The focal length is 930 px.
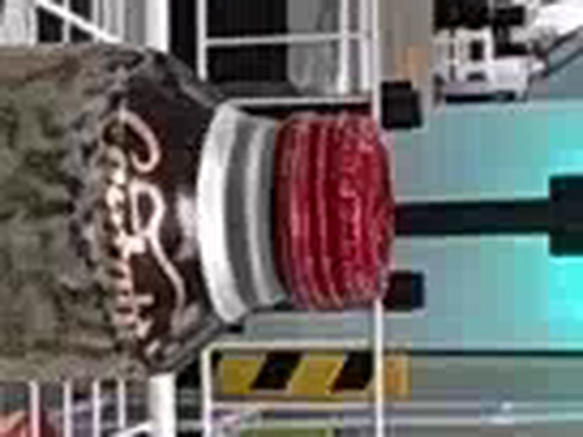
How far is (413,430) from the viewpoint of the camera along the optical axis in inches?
78.96

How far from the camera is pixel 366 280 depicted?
0.564 feet

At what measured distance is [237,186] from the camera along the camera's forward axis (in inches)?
6.59

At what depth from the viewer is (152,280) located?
0.160 m

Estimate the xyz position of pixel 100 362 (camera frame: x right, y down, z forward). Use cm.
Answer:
(-3.4, 2.6, 16.8)

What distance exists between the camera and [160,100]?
0.168 m

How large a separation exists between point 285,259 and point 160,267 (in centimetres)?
2.3

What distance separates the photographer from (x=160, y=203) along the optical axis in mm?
158

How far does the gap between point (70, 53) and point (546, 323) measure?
1.868 meters

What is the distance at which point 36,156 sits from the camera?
0.158 metres

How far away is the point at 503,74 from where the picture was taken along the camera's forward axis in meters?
8.560

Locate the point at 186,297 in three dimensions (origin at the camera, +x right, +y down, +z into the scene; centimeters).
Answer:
(-1.8, 1.4, 16.4)

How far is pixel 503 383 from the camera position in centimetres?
196.9

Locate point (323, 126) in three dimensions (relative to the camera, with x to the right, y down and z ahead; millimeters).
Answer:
(6, -17, 175)

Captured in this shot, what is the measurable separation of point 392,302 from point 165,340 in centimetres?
138.9
